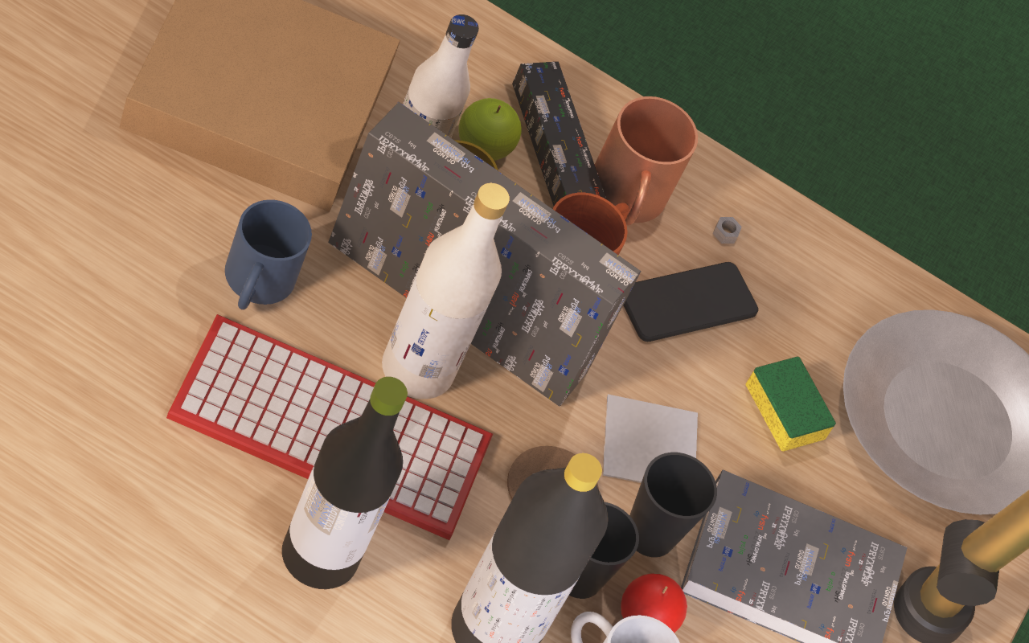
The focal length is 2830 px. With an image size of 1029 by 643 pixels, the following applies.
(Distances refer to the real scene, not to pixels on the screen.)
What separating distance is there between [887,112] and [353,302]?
140.9 cm

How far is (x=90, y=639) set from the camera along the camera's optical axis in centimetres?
261.2

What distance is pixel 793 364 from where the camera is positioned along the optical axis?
2960mm

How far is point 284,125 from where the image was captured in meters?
2.93

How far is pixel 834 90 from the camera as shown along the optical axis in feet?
13.40

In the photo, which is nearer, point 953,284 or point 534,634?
point 534,634

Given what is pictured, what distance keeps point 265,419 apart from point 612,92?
621 mm

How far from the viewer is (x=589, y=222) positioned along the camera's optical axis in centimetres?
295.9

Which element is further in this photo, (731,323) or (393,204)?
(731,323)

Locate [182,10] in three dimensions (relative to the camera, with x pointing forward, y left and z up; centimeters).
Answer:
(297.9, 34.9, 32.7)

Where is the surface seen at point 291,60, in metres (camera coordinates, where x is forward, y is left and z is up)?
(2.981, 0.235, 0.274)

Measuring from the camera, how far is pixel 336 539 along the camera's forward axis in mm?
2626

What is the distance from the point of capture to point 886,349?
9.938ft

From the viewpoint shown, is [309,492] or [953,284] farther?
[953,284]

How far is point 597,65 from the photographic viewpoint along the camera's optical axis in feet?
13.09

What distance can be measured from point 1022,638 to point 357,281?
1.18 metres

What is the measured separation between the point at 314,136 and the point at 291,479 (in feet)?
1.27
